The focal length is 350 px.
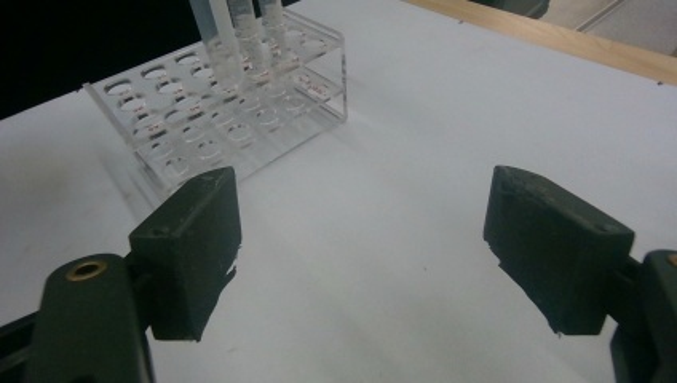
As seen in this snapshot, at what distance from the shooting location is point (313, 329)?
0.180m

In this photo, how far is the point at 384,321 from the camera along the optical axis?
18.1cm

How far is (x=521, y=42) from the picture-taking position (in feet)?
1.180

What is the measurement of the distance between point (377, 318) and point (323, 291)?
3.3 centimetres

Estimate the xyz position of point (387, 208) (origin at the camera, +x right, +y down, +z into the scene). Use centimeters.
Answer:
(3.2, 1.1, 22.9)

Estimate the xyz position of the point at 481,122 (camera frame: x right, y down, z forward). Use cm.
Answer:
(11.6, -5.6, 28.1)

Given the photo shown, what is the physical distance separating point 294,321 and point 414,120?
0.185 m

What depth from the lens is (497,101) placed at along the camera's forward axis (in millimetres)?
297

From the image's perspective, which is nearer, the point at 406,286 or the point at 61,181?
the point at 406,286

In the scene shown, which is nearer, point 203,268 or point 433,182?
point 203,268

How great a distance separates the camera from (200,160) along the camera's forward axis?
229 millimetres

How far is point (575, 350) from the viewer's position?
0.165 meters

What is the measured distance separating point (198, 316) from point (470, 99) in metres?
0.289

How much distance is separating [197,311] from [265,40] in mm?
223

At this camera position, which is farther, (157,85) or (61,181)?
(61,181)

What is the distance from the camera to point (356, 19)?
41.9 centimetres

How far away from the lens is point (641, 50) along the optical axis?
1.213 ft
